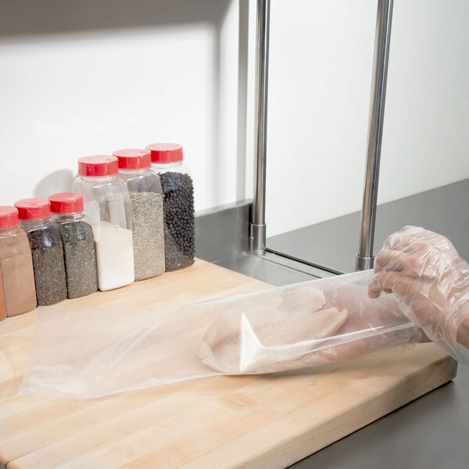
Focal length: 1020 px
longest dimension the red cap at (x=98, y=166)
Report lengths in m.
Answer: around 0.06 m
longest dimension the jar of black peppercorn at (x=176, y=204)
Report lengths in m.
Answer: around 0.21 m
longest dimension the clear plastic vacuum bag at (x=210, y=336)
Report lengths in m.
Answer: around 0.52 m
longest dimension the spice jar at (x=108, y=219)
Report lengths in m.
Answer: around 0.21 m
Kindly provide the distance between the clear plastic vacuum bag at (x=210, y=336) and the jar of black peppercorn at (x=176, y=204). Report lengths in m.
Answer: Somewhere around 0.36 m.
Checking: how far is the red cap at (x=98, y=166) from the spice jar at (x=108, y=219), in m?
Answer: Estimated: 0.10 m.
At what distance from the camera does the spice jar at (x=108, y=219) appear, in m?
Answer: Approximately 1.64 m.
